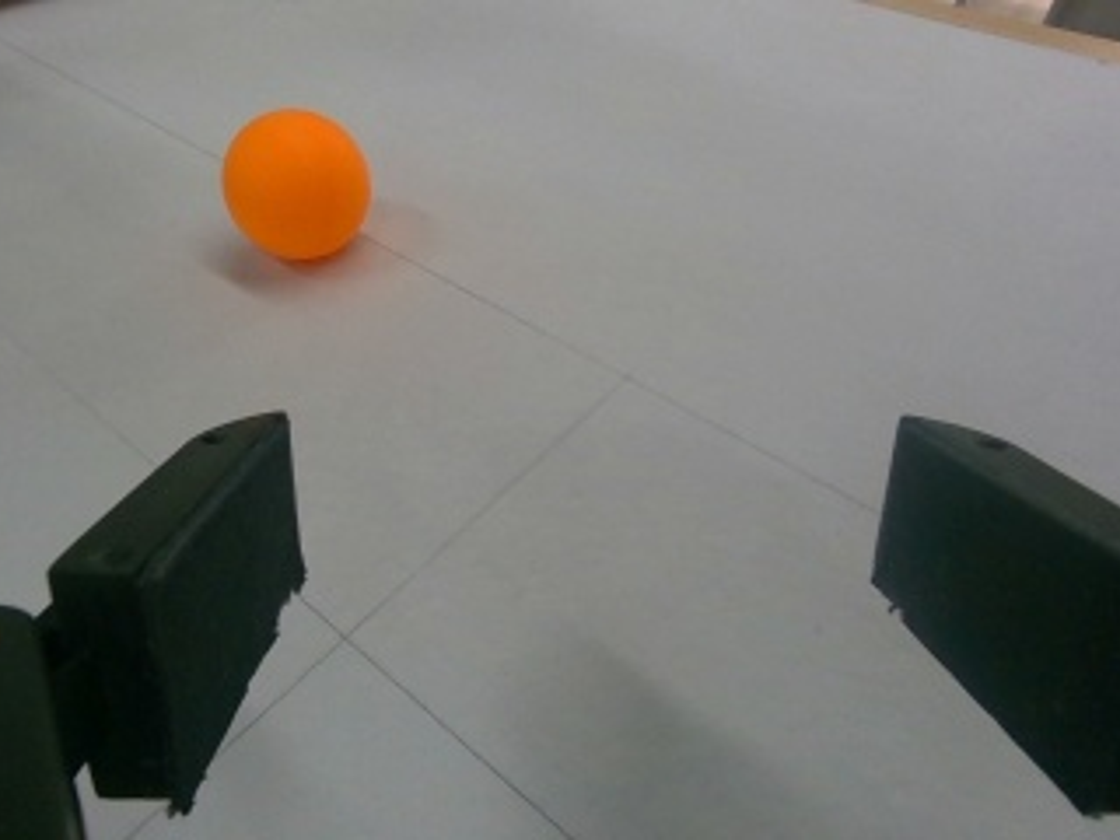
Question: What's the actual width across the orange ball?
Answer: 3.8 cm

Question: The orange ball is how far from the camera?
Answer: 19.8 cm

